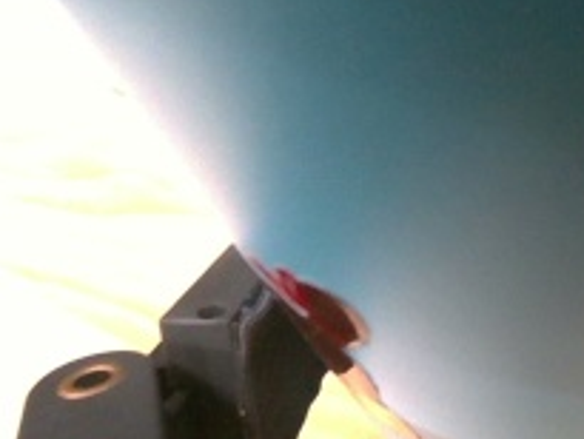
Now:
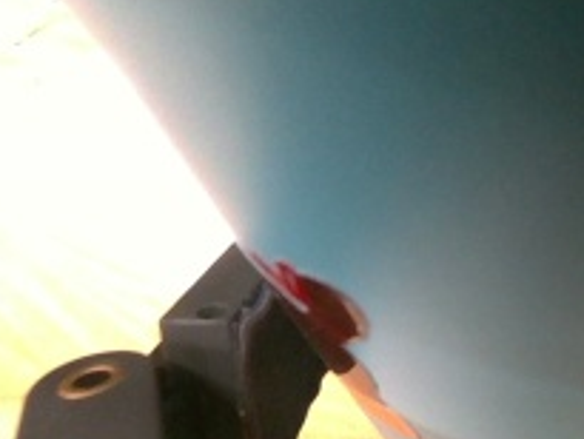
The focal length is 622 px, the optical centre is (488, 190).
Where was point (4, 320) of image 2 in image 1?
[147, 171]
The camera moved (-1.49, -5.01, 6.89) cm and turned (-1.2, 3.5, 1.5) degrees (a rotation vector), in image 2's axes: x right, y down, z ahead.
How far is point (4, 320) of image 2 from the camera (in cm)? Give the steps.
Match in image 1: (147, 171)
Lens distortion: too large to triangulate
Estimated depth ≈ 19.1 cm
